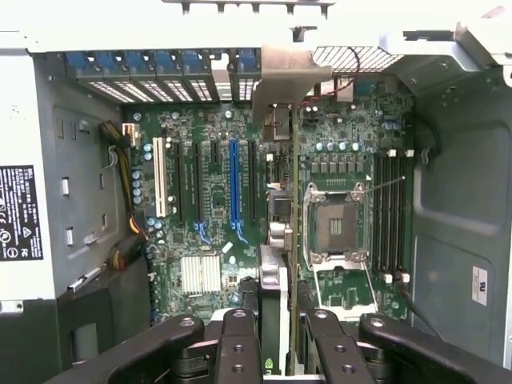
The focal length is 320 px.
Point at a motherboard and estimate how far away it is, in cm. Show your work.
Location: (212, 179)
Edge pixels: (136, 208), (409, 204)
Size in the image = sqrt((409 - 136)**2 + (208 - 204)**2) = 273 px
True size ~ 31.7 cm
Distance from the camera = focal length * true size / size in the image = 320 * 31.7 / 273 = 37.2 cm
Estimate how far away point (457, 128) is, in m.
0.29
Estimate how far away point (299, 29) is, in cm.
19.6
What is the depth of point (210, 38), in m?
0.20
